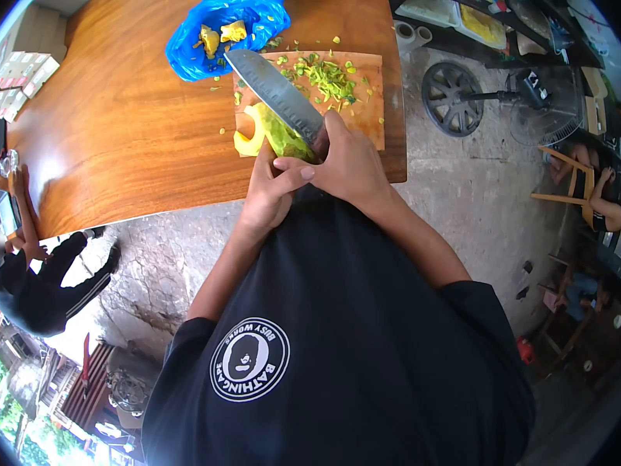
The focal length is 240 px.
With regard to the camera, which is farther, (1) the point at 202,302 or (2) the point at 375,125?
(2) the point at 375,125

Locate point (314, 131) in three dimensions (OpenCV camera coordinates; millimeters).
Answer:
(5, -128, 283)

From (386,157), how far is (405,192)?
2.973ft

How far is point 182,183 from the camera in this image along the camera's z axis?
1.879 feet

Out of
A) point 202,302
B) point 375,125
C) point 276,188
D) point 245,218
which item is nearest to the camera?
point 276,188

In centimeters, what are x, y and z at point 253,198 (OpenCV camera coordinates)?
(-6.8, -4.0, 27.6)

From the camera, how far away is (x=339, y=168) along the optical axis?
27.7cm

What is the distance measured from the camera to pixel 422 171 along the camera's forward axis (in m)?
1.384

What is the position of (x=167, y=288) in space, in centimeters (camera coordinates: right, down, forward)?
(-117.5, 46.0, 168.1)

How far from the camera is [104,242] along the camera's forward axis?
1.475 m

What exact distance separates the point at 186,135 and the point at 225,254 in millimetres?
399

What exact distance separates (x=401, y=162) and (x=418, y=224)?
1.168ft

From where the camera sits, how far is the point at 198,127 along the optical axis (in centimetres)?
51.5

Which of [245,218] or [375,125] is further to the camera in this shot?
[375,125]

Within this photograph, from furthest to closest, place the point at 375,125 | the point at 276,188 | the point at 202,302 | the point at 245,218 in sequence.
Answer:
the point at 375,125, the point at 202,302, the point at 245,218, the point at 276,188

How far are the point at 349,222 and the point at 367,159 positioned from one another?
84 mm

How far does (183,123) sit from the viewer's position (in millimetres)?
506

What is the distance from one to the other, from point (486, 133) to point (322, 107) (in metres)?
1.575

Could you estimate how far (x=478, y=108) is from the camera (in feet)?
3.964

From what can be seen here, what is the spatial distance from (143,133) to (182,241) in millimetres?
1170

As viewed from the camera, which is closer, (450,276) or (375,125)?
(450,276)

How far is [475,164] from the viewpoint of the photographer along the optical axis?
54.83 inches

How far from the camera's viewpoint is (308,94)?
1.595ft
